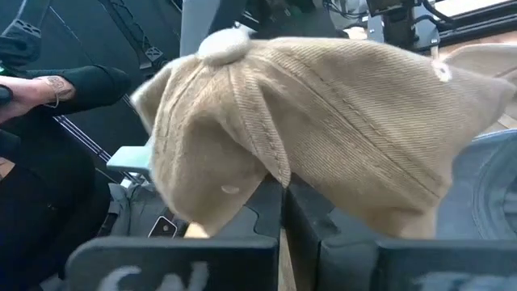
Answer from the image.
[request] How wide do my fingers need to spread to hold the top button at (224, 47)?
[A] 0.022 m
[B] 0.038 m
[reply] [A]
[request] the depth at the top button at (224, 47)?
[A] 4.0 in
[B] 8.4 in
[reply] [A]
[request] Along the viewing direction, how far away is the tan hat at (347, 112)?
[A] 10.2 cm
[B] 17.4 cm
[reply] [A]
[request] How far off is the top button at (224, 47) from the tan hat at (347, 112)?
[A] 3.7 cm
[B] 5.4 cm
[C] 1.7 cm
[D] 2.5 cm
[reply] [B]
